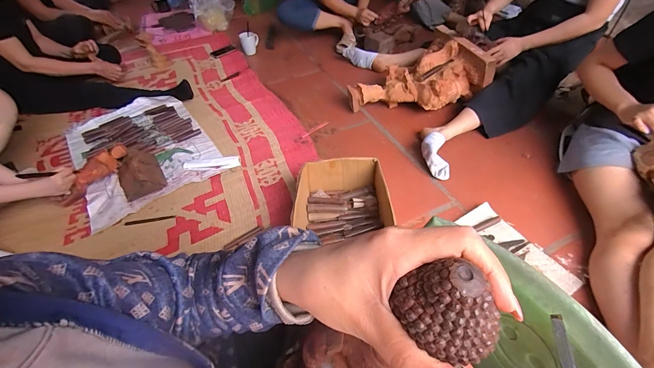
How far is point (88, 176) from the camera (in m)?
0.983
